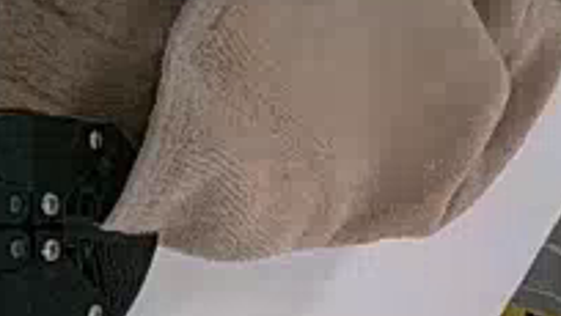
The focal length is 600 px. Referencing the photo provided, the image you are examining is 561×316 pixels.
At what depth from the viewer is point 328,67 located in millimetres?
271

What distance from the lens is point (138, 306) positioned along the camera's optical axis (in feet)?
0.89

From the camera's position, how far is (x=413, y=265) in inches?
16.69

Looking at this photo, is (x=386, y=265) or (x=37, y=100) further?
(x=386, y=265)

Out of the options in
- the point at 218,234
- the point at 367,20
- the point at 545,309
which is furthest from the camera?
the point at 545,309

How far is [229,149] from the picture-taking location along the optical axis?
234 mm

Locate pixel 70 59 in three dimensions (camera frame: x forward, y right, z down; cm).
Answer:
(22.5, -7.3, -3.4)

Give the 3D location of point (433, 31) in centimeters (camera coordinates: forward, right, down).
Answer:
(29.3, 7.5, -6.2)

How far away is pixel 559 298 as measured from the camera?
2.11 m

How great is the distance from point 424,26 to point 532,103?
14.8cm

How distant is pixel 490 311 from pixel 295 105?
14.90 inches

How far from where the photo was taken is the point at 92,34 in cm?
22.9

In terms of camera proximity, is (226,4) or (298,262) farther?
(298,262)

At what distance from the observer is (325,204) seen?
287 millimetres

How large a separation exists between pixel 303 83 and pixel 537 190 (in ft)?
1.24

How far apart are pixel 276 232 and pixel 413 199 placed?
10.6 centimetres

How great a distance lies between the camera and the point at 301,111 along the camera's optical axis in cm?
26.5
